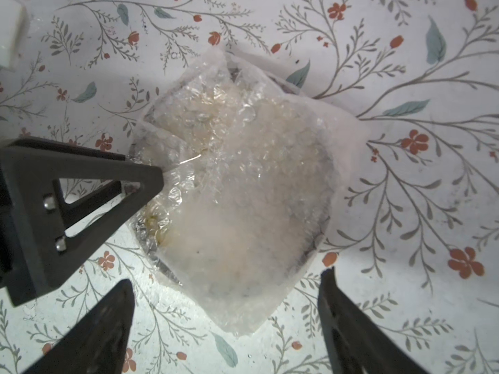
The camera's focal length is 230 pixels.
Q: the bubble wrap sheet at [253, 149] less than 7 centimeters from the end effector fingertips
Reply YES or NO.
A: NO
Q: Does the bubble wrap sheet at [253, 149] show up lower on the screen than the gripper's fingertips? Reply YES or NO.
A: NO
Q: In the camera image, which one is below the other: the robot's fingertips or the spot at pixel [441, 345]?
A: the spot at pixel [441, 345]
